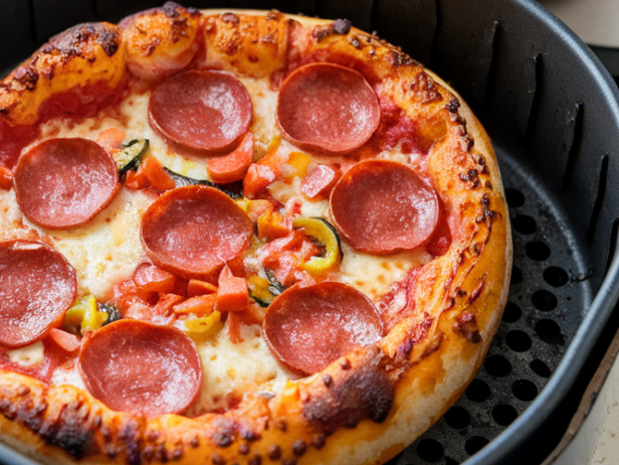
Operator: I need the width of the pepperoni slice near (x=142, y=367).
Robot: About 4.1 cm.
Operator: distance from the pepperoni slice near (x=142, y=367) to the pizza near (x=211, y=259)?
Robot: About 4.9 cm.
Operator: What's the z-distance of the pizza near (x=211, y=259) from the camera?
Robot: About 61.6 cm.
